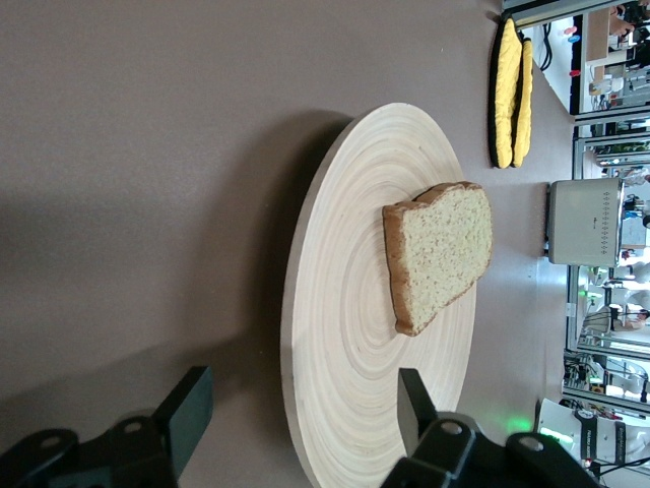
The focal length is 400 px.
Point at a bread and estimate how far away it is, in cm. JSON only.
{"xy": [439, 254], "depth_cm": 35.9}
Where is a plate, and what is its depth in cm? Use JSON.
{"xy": [345, 336], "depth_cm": 28.8}
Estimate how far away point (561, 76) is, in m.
1.369
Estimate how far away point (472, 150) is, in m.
0.560
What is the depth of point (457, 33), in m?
0.494
